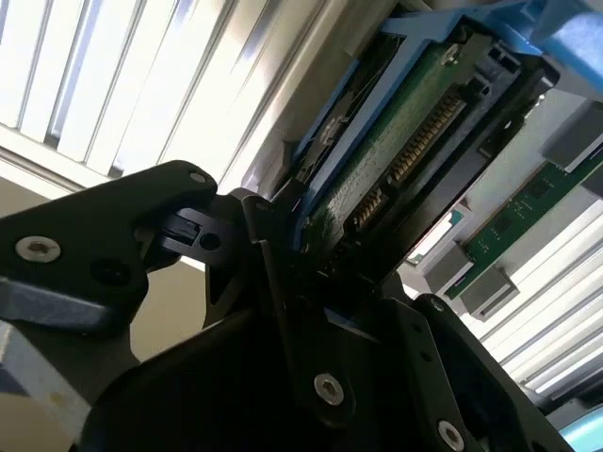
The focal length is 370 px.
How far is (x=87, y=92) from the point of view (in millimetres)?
216

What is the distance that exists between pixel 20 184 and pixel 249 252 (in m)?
0.225

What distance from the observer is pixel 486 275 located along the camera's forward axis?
0.877 feet

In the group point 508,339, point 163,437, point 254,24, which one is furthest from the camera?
point 508,339

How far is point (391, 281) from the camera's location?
12.2 cm

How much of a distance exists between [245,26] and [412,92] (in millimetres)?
122

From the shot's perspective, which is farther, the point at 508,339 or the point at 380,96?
the point at 508,339

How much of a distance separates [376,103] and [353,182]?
31 millimetres

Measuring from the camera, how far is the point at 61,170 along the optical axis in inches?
9.54

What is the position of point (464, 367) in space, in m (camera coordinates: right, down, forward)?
(0.044, 0.038, 0.099)

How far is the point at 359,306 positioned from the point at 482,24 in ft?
0.274

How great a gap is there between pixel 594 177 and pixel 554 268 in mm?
83

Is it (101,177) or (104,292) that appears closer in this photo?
(104,292)

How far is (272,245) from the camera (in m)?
0.107

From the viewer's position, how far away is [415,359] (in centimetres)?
8.5

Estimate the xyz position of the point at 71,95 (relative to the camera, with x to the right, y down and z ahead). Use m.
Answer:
(-0.135, -0.076, 0.217)

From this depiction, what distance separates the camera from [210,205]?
0.376ft

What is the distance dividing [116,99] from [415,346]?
213 mm

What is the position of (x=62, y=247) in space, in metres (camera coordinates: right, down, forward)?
(-0.044, 0.004, 0.069)

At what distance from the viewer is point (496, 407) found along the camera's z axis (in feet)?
0.291

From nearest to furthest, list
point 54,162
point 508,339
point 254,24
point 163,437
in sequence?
point 163,437
point 254,24
point 54,162
point 508,339

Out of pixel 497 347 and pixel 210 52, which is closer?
pixel 210 52

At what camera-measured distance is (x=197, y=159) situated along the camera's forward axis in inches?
9.32
